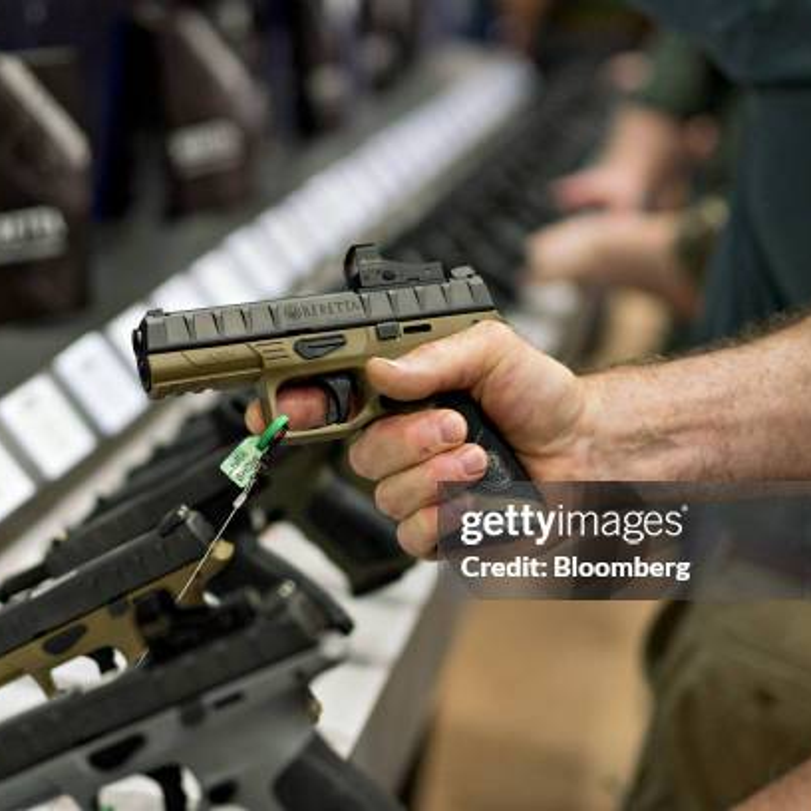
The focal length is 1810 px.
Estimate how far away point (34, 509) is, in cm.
114.6
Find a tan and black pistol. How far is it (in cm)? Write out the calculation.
Pixel: (328, 348)
Endpoints: (134, 348), (499, 317)
Size in pixels = sqrt((499 - 134)^2 + (348 - 317)^2) = 366 px
Real size ≈ 17.6 cm
Distance from the camera = focal length * real size / size in pixels = 1810 * 17.6 / 366 = 87.0 cm
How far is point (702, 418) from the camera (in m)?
0.996
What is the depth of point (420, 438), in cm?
89.3
